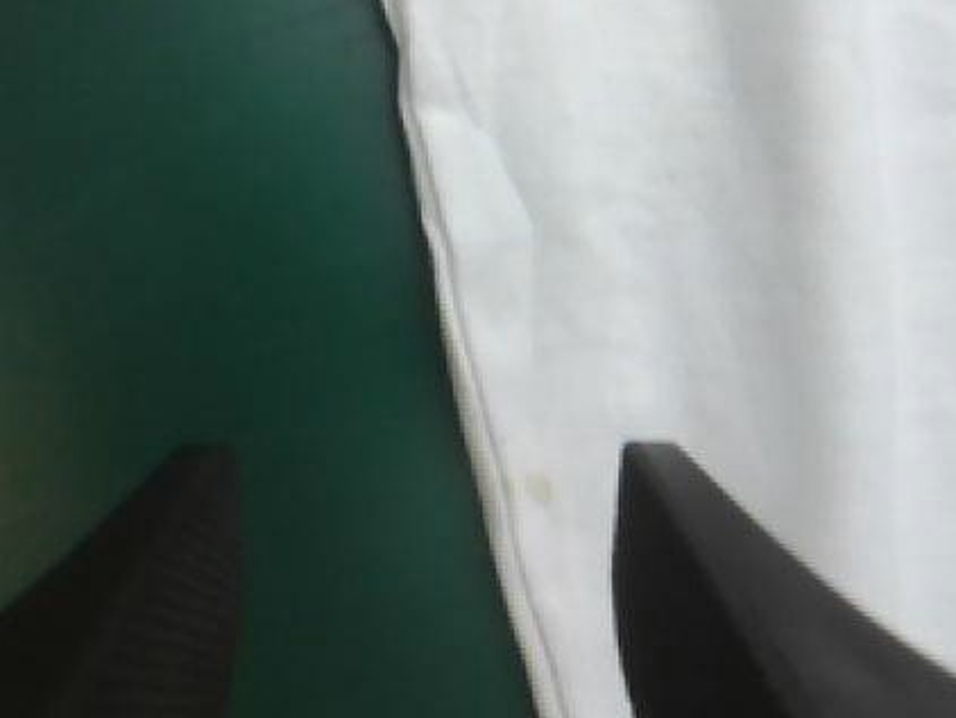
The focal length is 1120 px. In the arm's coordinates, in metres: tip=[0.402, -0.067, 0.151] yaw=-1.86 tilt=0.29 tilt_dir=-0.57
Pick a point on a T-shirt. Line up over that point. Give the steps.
T-shirt: at (775, 28)
Where the gripper would land: (402, 391)
Error right in the image ≈ 0.061 m
Error up in the image ≈ 0.057 m
Image right, in the arm's axes = (cos(yaw), sin(yaw)) = (cos(-1.86), sin(-1.86)) = (-0.285, -0.958)
Image up, in the arm's axes = (-sin(yaw), cos(yaw)) = (0.958, -0.285)
Move = error right × image right + error up × image up = 0.061 × (-0.285, -0.958) + 0.057 × (0.958, -0.285) = (0.037, -0.075) m
Goal = tip + move = (0.402, -0.067) + (0.037, -0.075) = (0.439, -0.142) m
Distance to move = √(0.037² + (-0.075)²) = 0.084 m
Already lined up (within 0.02 m)? 0.084 ≥ 0.02, so no
